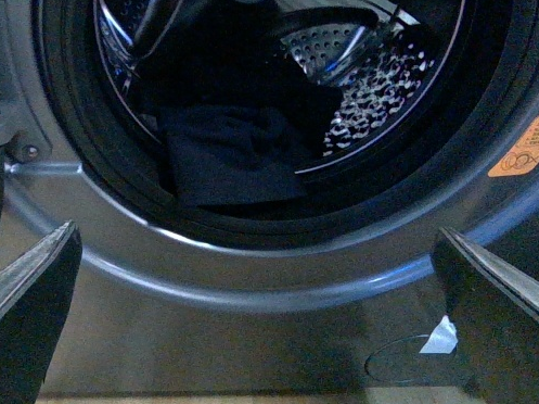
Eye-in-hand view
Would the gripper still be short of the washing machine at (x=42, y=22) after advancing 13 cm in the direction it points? yes
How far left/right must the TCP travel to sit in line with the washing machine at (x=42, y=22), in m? left 0.12
